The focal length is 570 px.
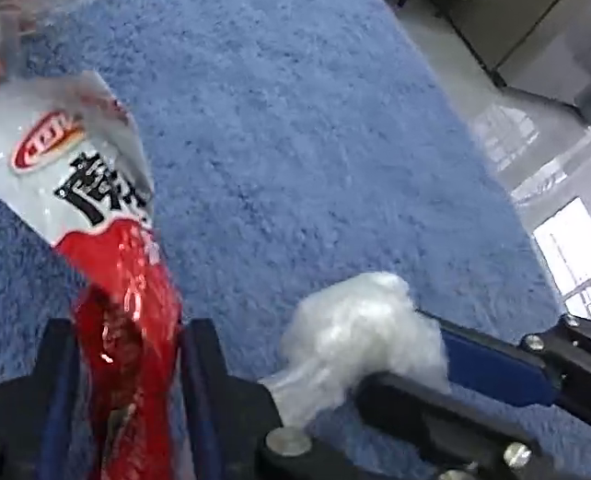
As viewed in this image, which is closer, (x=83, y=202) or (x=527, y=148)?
(x=83, y=202)

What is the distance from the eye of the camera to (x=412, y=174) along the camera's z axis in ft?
0.928

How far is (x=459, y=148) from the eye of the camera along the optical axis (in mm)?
331

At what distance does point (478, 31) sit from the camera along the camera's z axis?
6.251ft

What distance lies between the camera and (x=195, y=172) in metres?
0.198

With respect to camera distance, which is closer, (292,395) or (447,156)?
(292,395)

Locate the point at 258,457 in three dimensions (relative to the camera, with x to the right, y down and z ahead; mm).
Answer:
(-4, 33, 82)

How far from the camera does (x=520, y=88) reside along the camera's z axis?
1954mm

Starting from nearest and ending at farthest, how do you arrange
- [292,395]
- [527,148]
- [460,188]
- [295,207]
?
[292,395] → [295,207] → [460,188] → [527,148]

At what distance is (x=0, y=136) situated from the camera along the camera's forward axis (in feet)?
0.388

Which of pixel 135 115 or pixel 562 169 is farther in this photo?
pixel 562 169

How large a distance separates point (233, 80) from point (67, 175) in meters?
0.133

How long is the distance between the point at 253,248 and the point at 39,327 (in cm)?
8.1

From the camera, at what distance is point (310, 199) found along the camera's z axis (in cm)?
22.7

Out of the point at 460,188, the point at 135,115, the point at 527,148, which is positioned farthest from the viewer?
the point at 527,148

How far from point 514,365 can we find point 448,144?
0.598ft

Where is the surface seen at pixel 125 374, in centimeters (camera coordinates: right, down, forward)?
(-3.5, 2.9, 11.5)

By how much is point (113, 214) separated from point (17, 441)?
0.191 feet

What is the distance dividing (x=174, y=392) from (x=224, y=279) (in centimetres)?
6.9

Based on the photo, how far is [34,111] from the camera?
12.1 centimetres

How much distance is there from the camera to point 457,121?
0.351m

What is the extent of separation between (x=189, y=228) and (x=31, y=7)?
95mm

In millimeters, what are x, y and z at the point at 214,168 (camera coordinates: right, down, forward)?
(-30, -26, 205)
